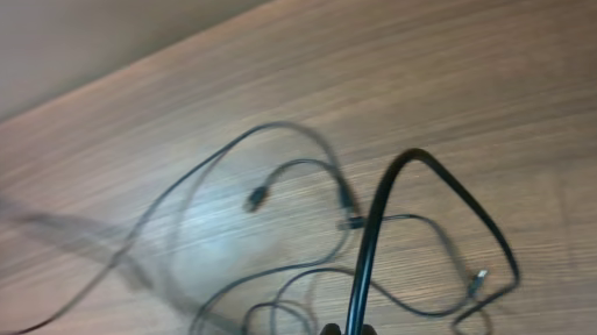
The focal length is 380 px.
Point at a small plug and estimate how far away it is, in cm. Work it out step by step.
Position in the image: (256, 198)
Edges: (248, 211), (265, 186)
Apparent span = √((265 − 248)² + (211 − 186)²) = 30 px
Actual span ≈ 3.6 cm
Depth = focal length × actual span ÷ apparent span = 380 × 3.6 ÷ 30 = 45.6 cm
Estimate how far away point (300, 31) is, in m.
0.448
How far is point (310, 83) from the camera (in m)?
0.437
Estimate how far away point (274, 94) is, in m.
0.451
